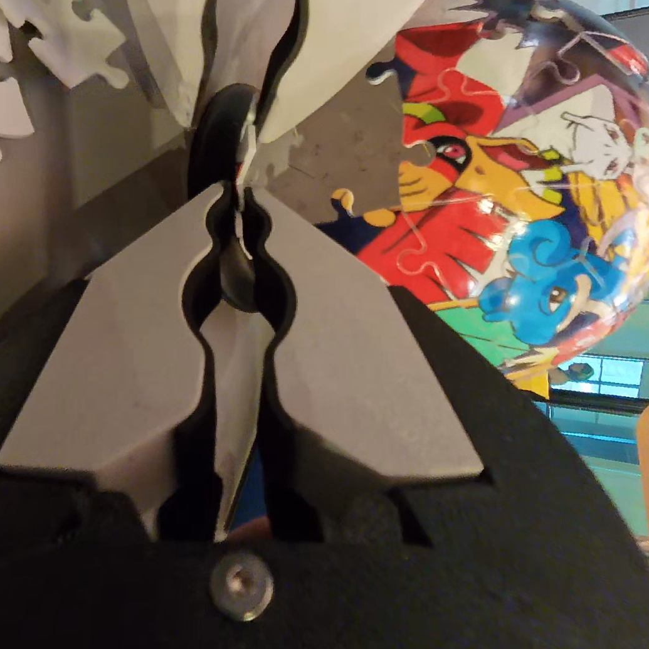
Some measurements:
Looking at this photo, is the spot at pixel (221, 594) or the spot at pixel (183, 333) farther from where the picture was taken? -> The spot at pixel (183, 333) is the farther one.
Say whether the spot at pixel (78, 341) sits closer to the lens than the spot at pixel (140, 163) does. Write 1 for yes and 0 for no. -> 1
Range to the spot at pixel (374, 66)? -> I'd estimate 11.7 cm.
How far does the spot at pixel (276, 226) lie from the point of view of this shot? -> It's about 11.0 cm away.
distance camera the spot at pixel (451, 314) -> Maybe 12.6 cm.
